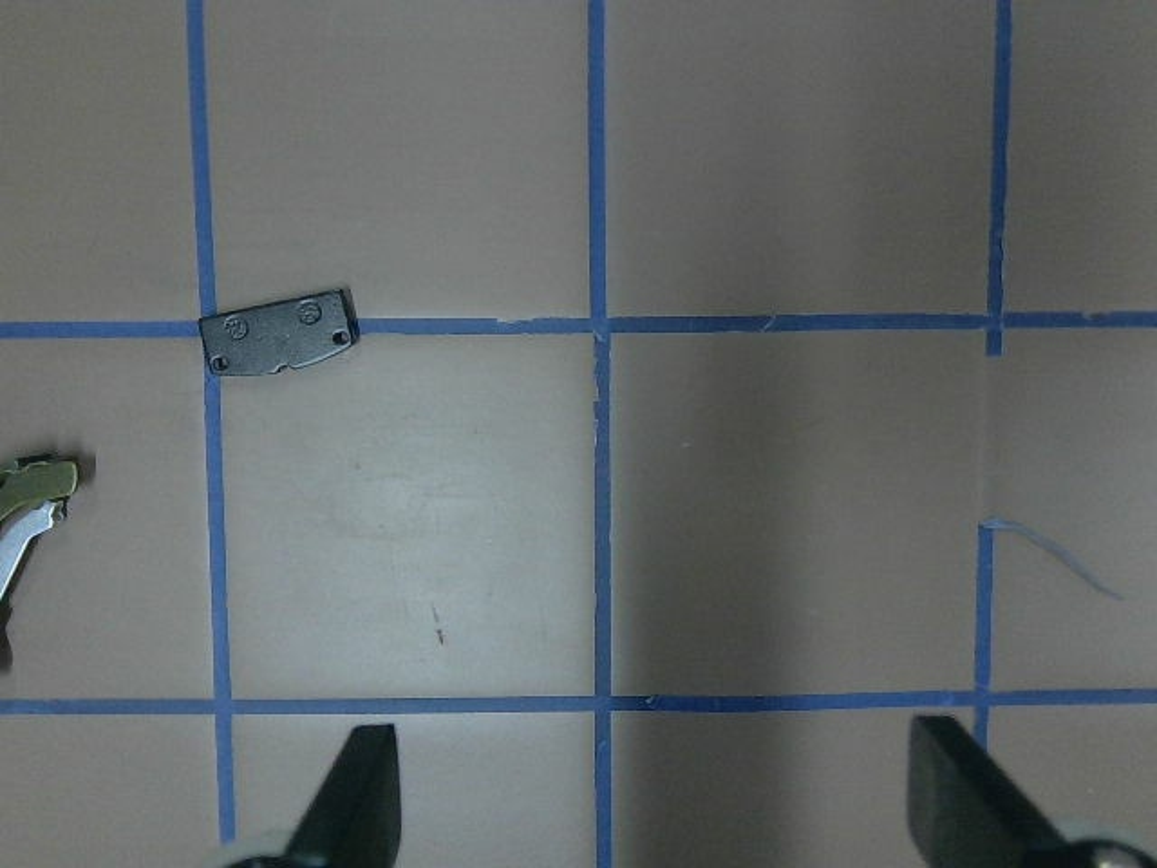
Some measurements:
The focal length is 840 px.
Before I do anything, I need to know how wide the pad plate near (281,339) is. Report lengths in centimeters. 4.1cm
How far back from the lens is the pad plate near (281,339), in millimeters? 506mm
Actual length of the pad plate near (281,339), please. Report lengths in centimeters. 9.3cm
